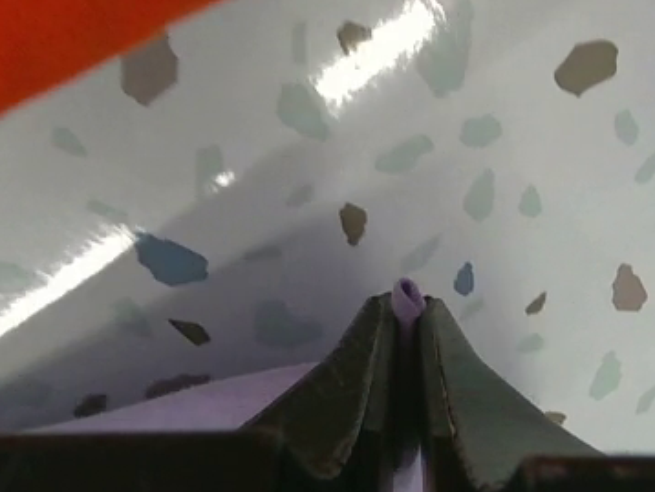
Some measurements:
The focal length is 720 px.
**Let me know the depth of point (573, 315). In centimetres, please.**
22.9 cm

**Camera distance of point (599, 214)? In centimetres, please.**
21.3 cm

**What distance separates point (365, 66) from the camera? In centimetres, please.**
18.0 cm

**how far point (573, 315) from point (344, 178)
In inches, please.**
3.7 in

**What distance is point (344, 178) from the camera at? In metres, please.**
0.193 m

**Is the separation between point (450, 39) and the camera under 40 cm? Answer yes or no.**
Yes

